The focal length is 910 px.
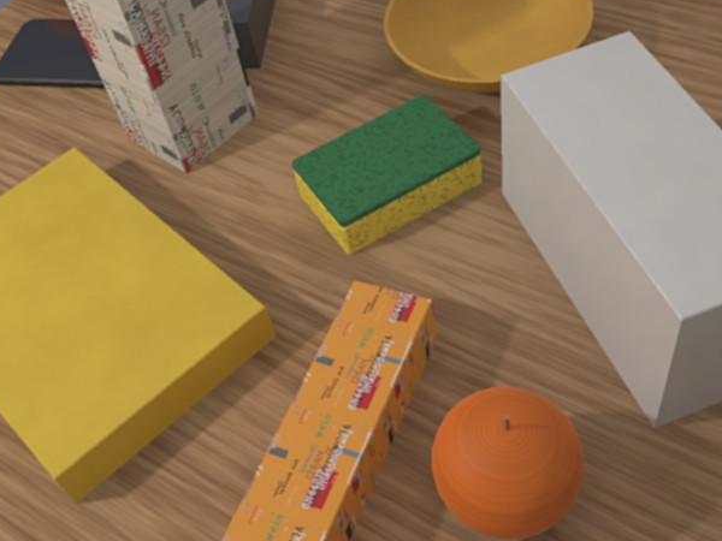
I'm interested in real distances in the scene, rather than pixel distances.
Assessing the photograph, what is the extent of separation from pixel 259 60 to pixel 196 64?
0.345ft

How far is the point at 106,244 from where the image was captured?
545 millimetres

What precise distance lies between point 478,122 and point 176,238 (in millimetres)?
217

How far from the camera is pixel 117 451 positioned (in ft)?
1.557

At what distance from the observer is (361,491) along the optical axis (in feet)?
1.445

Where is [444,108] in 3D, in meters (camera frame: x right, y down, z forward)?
(0.057, -0.111, 0.623)

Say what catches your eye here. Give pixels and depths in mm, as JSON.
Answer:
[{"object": "bowl", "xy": [484, 29], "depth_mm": 664}, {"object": "sponge", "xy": [388, 172], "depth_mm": 548}, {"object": "box", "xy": [658, 227], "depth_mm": 414}]

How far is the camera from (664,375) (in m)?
0.420

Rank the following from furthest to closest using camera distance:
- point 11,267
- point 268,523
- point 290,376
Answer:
1. point 11,267
2. point 290,376
3. point 268,523

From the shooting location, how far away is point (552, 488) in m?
0.391

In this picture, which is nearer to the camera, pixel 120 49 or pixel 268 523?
pixel 268 523

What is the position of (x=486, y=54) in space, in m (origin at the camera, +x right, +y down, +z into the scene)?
(0.090, -0.154, 0.646)

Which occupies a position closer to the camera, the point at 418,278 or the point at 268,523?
the point at 268,523

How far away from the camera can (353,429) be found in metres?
0.438

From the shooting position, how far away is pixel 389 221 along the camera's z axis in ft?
1.806

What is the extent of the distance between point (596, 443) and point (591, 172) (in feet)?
0.446

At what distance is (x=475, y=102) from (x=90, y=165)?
0.261m

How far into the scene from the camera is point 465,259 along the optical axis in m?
0.540
